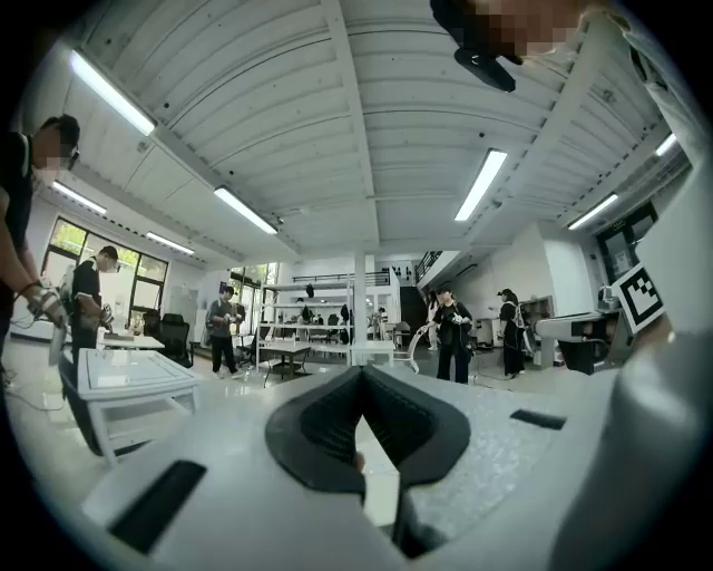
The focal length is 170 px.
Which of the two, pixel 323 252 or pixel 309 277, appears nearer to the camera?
pixel 323 252

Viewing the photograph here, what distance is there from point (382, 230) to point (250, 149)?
2.569 meters

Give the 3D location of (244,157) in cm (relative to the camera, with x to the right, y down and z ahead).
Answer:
(-131.0, -147.4, 147.2)

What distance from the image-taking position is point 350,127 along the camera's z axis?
51.13 inches

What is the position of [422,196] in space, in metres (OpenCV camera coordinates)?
(0.891, -1.186, 2.056)

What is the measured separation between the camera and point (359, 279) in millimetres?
3477

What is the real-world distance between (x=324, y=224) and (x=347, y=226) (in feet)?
1.379

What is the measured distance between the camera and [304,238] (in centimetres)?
343.4

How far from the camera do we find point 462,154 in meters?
1.489

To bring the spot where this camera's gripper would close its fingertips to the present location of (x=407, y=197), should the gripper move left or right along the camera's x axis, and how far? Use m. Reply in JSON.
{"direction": "right", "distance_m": 0.656}

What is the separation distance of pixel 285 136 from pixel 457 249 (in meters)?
3.703

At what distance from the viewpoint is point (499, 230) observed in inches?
117.05

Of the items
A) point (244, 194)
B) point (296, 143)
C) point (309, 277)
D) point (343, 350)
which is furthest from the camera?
point (309, 277)

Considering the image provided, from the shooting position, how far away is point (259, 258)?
12.773 feet

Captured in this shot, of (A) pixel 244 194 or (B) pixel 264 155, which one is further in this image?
(A) pixel 244 194

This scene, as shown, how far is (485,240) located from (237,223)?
5.343 m

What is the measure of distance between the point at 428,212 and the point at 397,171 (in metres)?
1.089

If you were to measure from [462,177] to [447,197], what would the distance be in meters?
0.361

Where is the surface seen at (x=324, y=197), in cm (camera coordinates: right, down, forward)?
(-48.1, -128.7, 233.3)

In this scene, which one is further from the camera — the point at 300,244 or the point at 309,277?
the point at 309,277

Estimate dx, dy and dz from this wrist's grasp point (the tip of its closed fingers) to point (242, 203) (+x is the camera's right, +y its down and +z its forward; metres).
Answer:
(-1.419, -1.047, 1.617)

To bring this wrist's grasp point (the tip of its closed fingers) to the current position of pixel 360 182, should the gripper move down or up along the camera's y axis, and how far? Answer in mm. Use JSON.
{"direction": "up", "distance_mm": 1414}

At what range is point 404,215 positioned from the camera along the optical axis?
2.777m

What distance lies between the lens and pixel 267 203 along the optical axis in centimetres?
233.2

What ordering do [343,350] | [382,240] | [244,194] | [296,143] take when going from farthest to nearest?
[382,240] > [343,350] > [244,194] > [296,143]

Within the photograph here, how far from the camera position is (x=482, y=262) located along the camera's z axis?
13.997ft

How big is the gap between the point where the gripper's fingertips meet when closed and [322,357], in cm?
387.0
